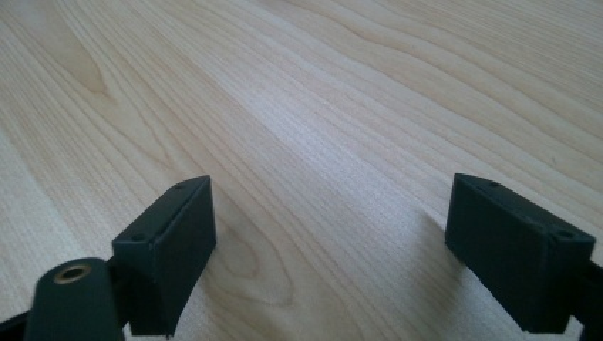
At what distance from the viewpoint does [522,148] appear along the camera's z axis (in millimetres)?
118

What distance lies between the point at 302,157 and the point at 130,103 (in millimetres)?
78

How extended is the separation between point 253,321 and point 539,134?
0.13m

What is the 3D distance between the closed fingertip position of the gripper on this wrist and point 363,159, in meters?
0.02

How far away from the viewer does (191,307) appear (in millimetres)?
91

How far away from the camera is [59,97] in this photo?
0.13 m

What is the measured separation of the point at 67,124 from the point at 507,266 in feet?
0.51

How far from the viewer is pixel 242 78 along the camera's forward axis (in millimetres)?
135

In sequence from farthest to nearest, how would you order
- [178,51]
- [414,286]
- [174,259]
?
[178,51]
[414,286]
[174,259]

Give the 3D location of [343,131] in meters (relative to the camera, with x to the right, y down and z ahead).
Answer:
(0.016, -0.015, 0.120)

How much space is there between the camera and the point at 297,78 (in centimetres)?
13.5

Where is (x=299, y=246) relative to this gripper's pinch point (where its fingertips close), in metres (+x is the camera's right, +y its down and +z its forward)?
(-0.009, 0.018, -0.013)

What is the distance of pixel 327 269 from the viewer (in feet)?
0.31

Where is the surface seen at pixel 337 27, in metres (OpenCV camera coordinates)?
(0.018, -0.071, 0.153)

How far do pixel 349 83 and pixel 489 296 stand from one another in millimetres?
94

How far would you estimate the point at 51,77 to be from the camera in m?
0.14

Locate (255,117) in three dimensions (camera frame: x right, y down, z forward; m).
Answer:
(-0.018, -0.021, 0.124)

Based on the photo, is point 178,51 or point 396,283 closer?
point 396,283

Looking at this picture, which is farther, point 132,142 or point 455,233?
point 132,142

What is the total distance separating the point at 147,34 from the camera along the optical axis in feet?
0.50

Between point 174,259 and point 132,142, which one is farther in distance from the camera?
point 132,142

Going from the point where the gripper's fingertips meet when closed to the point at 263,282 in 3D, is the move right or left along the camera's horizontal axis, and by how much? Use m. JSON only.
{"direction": "left", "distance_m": 0.020}

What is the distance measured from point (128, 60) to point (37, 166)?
0.06 metres

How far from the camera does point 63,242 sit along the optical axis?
0.10 meters

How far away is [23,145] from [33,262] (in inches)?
1.97

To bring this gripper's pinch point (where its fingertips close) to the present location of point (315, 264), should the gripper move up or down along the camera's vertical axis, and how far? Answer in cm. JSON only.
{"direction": "down", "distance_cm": 2.3}

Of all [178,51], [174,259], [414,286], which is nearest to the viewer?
[174,259]
